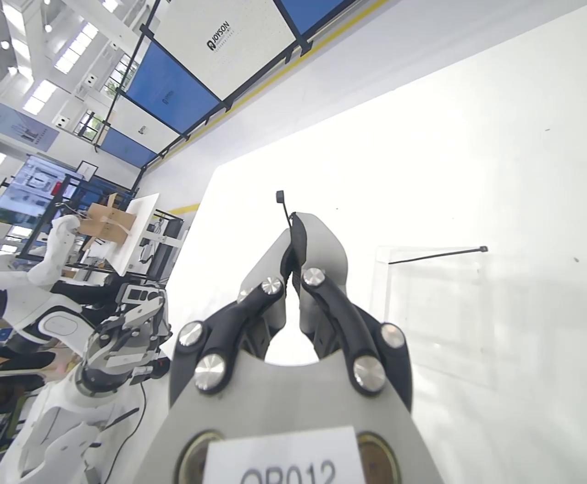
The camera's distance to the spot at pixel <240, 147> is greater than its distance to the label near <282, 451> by 7 feet.
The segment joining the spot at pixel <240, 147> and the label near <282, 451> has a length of 8 feet.
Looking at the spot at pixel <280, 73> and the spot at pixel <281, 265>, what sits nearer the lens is the spot at pixel <281, 265>.
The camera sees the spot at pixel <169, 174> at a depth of 11 feet.
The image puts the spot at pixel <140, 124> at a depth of 11 feet.
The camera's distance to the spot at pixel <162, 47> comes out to 7 feet.
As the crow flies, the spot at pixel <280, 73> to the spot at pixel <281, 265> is 9 feet.
